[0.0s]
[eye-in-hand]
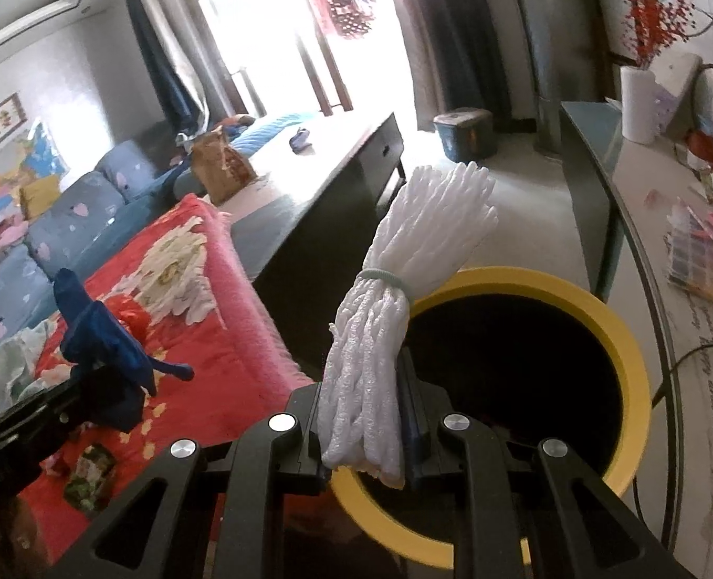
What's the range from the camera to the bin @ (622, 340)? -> It's about 19.5 centimeters away.
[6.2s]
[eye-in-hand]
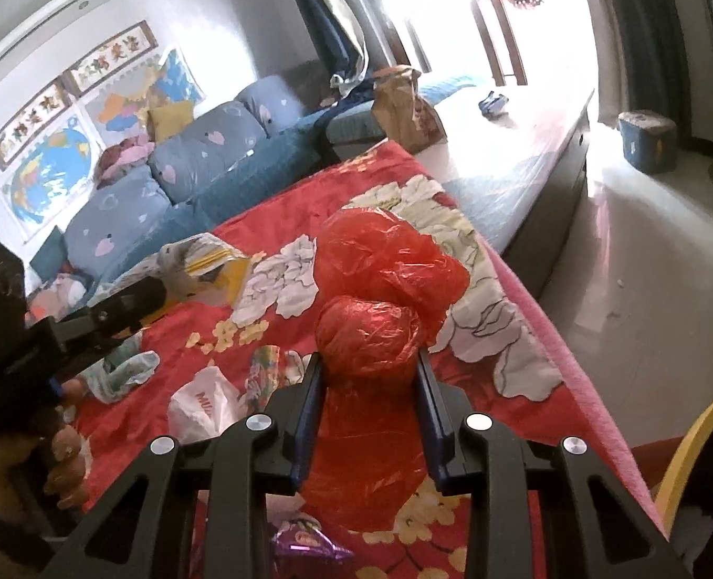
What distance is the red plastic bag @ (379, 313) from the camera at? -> Approximately 11.3 centimeters.
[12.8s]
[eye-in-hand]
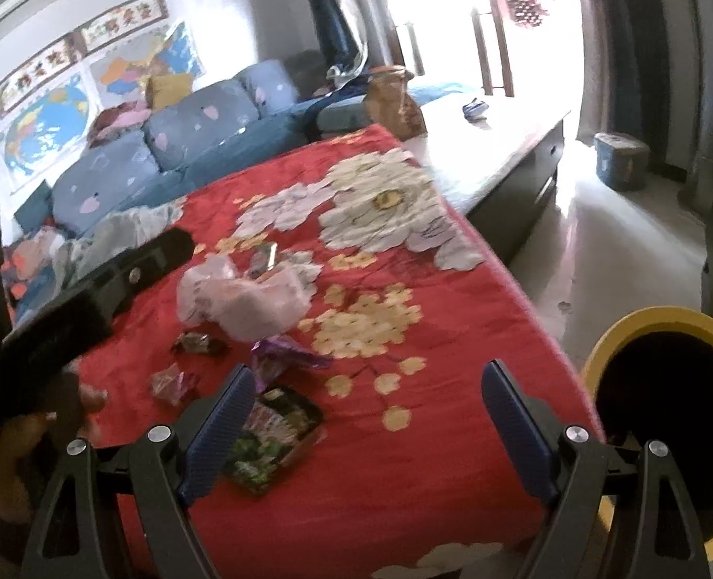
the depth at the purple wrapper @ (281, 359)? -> 23.5 centimeters from the camera.
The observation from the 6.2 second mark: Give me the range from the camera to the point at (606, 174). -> It's about 112.2 centimeters away.
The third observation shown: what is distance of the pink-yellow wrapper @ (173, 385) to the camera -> The depth is 22.7 centimeters.
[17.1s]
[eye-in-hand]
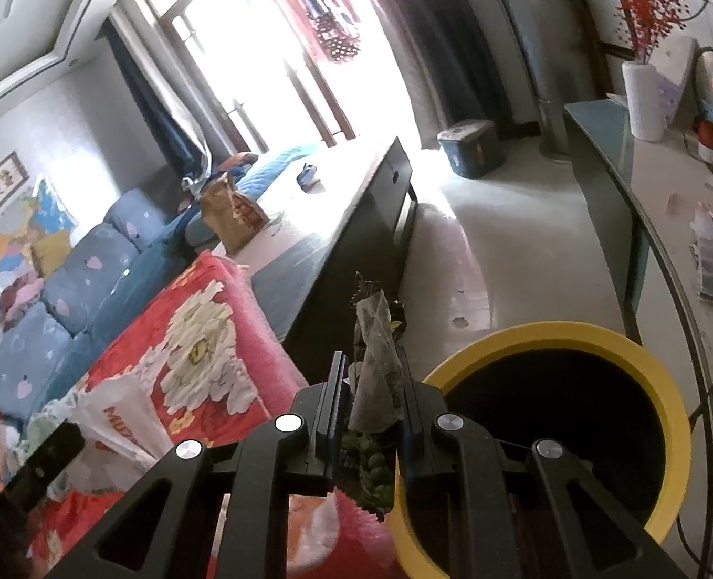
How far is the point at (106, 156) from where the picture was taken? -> 235.7 centimeters.
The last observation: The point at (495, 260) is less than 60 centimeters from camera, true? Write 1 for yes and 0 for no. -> 0
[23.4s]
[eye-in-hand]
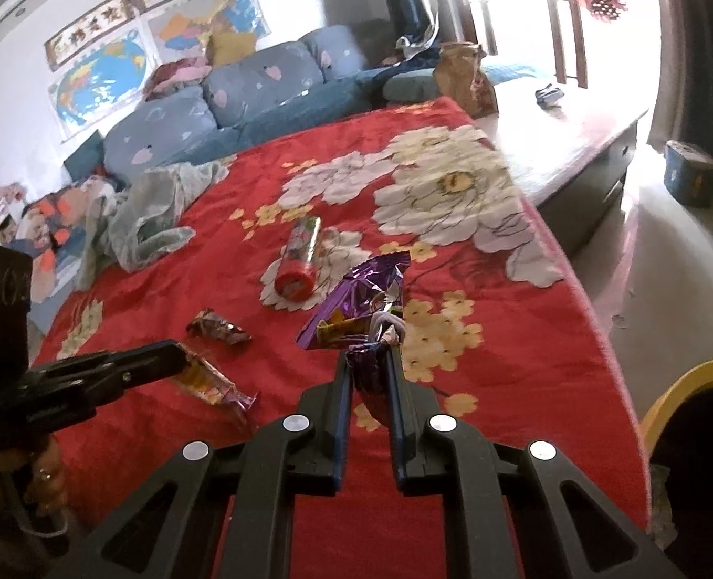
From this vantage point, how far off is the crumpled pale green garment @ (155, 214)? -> About 44.2 centimeters.
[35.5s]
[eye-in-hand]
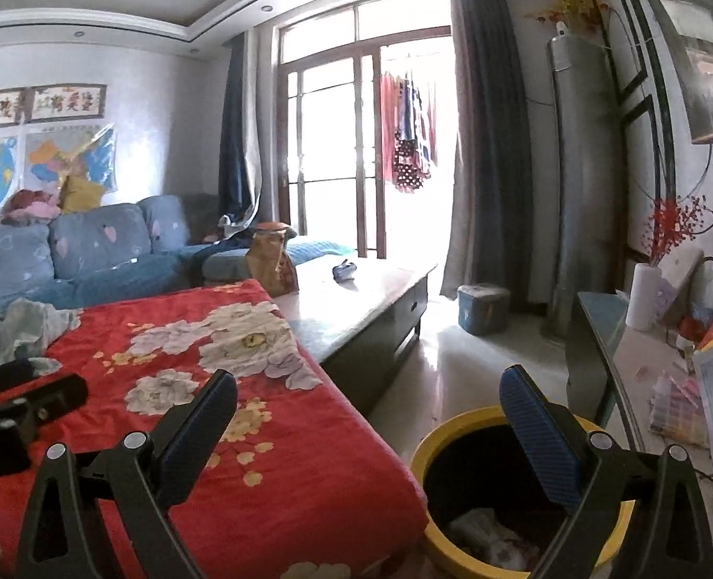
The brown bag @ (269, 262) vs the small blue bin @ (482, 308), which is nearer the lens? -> That would be the brown bag.
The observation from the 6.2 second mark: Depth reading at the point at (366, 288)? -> That's 12.7 centimeters.
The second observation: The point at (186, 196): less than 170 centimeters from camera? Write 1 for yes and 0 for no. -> 0
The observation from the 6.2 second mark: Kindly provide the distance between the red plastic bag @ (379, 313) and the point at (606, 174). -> Somewhere around 164.2 centimeters.
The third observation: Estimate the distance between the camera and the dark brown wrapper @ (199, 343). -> It's roughly 27.7 centimeters from the lens.
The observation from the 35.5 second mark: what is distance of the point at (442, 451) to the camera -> The depth is 33.8 centimeters.
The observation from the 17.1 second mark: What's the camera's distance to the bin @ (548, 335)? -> About 26.9 centimeters.
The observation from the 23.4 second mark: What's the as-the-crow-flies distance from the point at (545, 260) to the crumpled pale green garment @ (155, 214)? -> roughly 53.0 centimeters
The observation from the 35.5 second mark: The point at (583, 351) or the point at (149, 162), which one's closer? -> The nearer one is the point at (583, 351).
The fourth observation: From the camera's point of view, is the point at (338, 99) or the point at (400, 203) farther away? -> The point at (338, 99), I'd say.
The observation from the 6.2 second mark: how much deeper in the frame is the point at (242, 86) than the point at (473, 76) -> About 89.8 centimeters.
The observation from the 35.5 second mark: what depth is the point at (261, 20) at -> About 222.5 centimeters from the camera.
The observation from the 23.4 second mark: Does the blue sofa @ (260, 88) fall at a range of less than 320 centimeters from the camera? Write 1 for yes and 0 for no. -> 1
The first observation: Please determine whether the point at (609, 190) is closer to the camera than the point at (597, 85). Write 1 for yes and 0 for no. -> 1
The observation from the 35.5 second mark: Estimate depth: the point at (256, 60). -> I'd say 251.9 centimeters.
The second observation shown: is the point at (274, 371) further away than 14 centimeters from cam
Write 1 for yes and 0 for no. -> 1
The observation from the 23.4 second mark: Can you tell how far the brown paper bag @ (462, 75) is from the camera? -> Estimated at 79.7 centimeters.
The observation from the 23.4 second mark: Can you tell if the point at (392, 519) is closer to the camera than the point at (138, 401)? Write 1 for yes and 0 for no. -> 1
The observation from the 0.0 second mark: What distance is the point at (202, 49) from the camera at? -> It's about 197.8 centimeters away.
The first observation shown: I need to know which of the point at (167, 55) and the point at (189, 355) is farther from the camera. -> Farther: the point at (167, 55)
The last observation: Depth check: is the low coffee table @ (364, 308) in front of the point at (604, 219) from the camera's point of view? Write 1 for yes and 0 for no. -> 1
